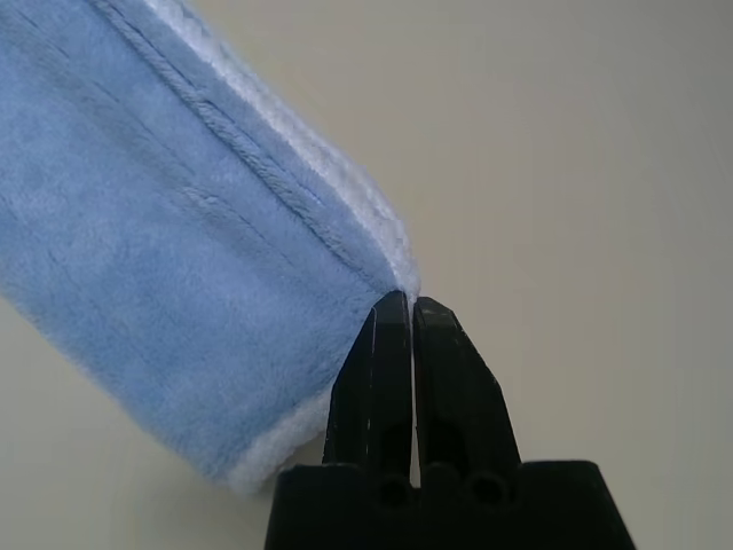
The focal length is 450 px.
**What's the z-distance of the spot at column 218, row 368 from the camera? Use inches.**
4.9 in

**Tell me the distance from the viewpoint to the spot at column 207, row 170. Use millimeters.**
138 mm

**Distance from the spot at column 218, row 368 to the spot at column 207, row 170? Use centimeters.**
6.0 cm

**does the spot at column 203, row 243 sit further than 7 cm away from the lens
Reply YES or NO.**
YES

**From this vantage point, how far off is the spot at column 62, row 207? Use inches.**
4.9 in

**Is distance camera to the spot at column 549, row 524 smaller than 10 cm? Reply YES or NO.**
YES

